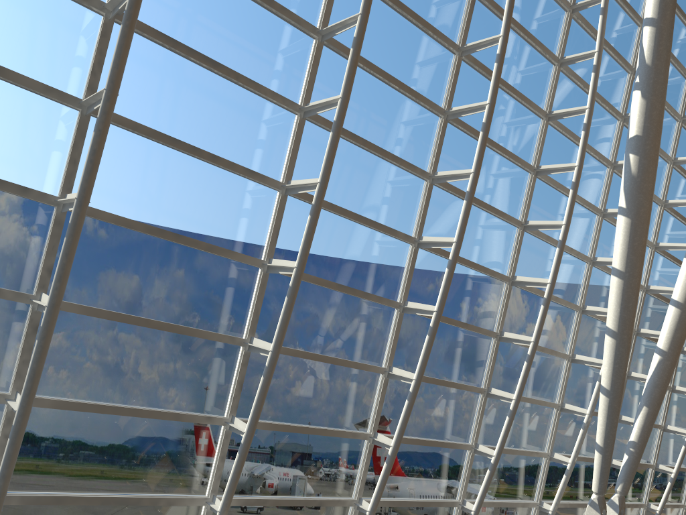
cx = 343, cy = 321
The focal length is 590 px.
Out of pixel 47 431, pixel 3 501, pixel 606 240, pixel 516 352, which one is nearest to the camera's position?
pixel 3 501

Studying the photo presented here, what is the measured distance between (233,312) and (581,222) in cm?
858

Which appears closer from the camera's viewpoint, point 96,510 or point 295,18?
point 96,510

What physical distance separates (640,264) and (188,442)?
8.65 metres

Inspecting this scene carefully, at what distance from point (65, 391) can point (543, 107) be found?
32.9 feet

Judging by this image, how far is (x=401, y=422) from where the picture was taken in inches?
367

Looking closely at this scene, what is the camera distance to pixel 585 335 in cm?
1363

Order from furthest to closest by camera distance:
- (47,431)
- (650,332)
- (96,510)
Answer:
(650,332) > (96,510) > (47,431)

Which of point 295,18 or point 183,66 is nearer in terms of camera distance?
point 183,66

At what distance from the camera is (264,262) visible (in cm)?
819

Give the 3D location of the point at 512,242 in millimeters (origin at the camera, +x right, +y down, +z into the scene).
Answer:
(3319, -1554, 11590)

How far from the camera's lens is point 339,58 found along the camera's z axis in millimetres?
8648

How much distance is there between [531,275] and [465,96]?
387 cm

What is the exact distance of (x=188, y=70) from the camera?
24.0 ft

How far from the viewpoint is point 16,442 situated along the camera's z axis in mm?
6044

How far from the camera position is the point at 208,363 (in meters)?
7.93

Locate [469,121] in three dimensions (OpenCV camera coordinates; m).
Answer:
(2.24, -3.55, 10.46)

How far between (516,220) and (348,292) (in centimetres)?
427

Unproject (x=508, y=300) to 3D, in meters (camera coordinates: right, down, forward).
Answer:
(3.24, -0.42, 11.59)

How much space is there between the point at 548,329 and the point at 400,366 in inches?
169

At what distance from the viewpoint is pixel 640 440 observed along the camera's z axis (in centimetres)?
1229

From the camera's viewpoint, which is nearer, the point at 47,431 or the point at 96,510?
the point at 47,431

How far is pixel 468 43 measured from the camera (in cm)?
1022
